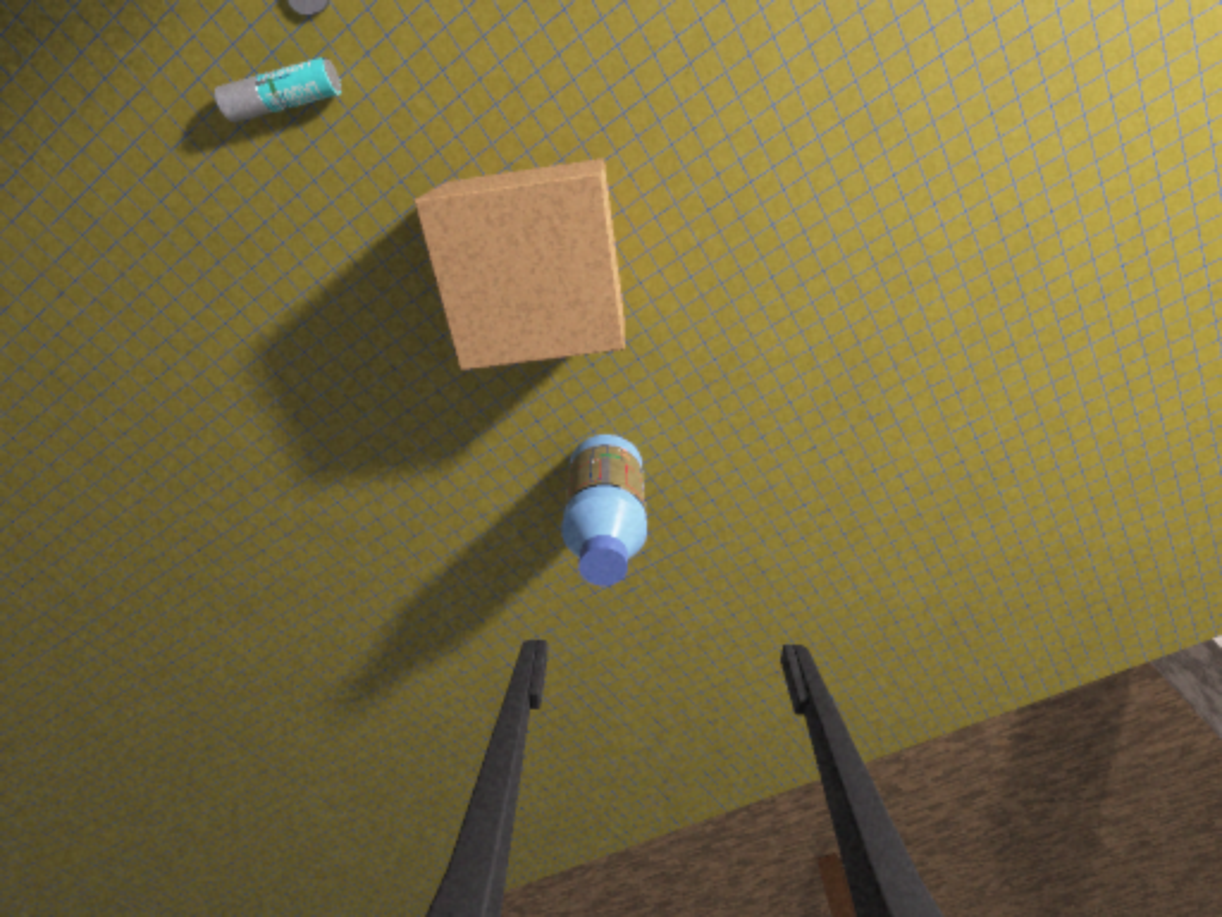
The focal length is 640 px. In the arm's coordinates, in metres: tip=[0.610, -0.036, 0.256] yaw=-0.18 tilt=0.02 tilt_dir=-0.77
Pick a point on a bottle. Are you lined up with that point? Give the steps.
Bottle: pixel (605, 507)
Going straight down, the gripper lands at: (631, 271)
Offset right in the picture ≈ -0.015 m
Offset up in the picture ≈ -0.125 m
Picture right, in the arm's axes = (cos(yaw), sin(yaw)) = (cos(-0.18), sin(-0.18)) = (0.984, -0.179)
Picture up, in the arm's axes = (-sin(yaw), cos(yaw)) = (0.179, 0.984)
Move = offset right · picture right + offset up · picture up = -0.015 · (0.984, -0.179) + (-0.125) · (0.179, 0.984) = (-0.037, -0.120) m
Target = tip + move = (0.610, -0.036) + (-0.037, -0.120) = (0.573, -0.156) m
Length of the move = √((-0.037)² + (-0.120)²) = 0.126 m
Lined up (within 0.02 m)? 0.126 ≥ 0.02, so no
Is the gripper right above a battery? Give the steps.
Battery: pixel (278, 89)
Going straight down, the gripper lands at: (631, 271)
Offset right in the picture ≈ -0.196 m
Offset up in the picture ≈ 0.101 m
Picture right, in the arm's axes = (cos(yaw), sin(yaw)) = (cos(-0.18), sin(-0.18)) = (0.984, -0.179)
Picture up, in the arm's axes = (-sin(yaw), cos(yaw)) = (0.179, 0.984)
Move = offset right · picture right + offset up · picture up = -0.196 · (0.984, -0.179) + 0.101 · (0.179, 0.984) = (-0.175, 0.134) m
Target = tip + move = (0.610, -0.036) + (-0.175, 0.134) = (0.435, 0.098) m
Length of the move = √((-0.175)² + 0.134²) = 0.220 m
Lined up (within 0.02 m)? 0.220 ≥ 0.02, so no
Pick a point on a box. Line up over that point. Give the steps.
Box: pixel (526, 263)
Going straight down, the gripper lands at: (631, 271)
Offset right in the picture ≈ -0.058 m
Offset up in the picture ≈ 0.022 m
Picture right, in the arm's axes = (cos(yaw), sin(yaw)) = (cos(-0.18), sin(-0.18)) = (0.984, -0.179)
Picture up, in the arm's axes = (-sin(yaw), cos(yaw)) = (0.179, 0.984)
Move = offset right · picture right + offset up · picture up = -0.058 · (0.984, -0.179) + 0.022 · (0.179, 0.984) = (-0.053, 0.032) m
Target = tip + move = (0.610, -0.036) + (-0.053, 0.032) = (0.557, -0.004) m
Length of the move = √((-0.053)² + 0.032²) = 0.062 m
Lined up before the move (within 0.02 m)? 0.062 ≥ 0.02, so no
